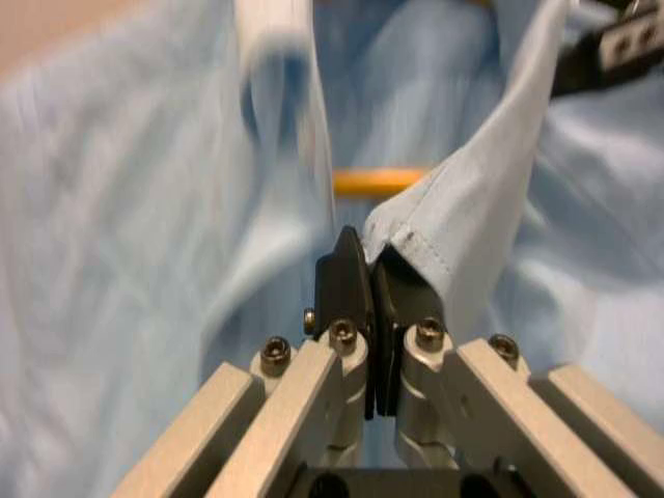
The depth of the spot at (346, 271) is 11.3 cm.
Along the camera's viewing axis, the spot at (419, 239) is 11.3 cm out.
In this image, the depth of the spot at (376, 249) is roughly 11.9 cm.
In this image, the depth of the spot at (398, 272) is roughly 11.4 cm.
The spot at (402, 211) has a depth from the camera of 11.9 cm.
